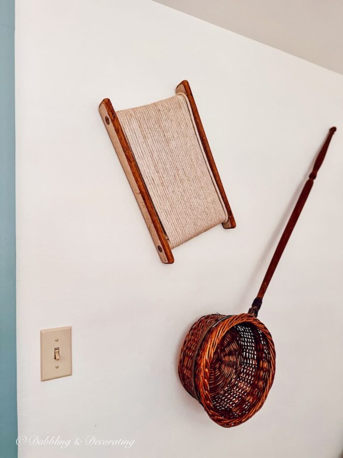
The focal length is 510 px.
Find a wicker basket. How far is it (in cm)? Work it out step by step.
Position in the image: (238, 345)
Endpoints: (208, 413), (332, 127)
Apparent span = sqrt((332 - 208)**2 + (413 - 127)**2) = 312 px
Real span ~ 69.9 cm
Distance from the camera = focal length * real span / apparent span = 510 * 69.9 / 312 = 114.3 cm
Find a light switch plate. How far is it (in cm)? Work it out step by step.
Position in the image: (55, 351)
Endpoints: (53, 378), (58, 327)
Apparent span = sqrt((58 - 53)**2 + (378 - 327)**2) = 51 px
Real span ~ 10.2 cm
Distance from the camera = focal length * real span / apparent span = 510 * 10.2 / 51 = 102.0 cm
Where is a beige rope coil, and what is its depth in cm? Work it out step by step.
Position in the image: (174, 167)
Endpoints: (151, 103), (198, 234)
Apparent span = sqrt((198 - 151)**2 + (234 - 103)**2) = 139 px
Real span ~ 30.9 cm
Distance from the camera = focal length * real span / apparent span = 510 * 30.9 / 139 = 113.4 cm
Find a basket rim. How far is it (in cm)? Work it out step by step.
Position in the image: (208, 357)
Endpoints: (217, 423), (237, 314)
Apparent span = sqrt((237 - 217)**2 + (423 - 314)**2) = 111 px
Real span ~ 23.2 cm
Distance from the camera = focal length * real span / apparent span = 510 * 23.2 / 111 = 106.6 cm
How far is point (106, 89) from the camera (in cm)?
109.2
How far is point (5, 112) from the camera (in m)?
0.960
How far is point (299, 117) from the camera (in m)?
1.393
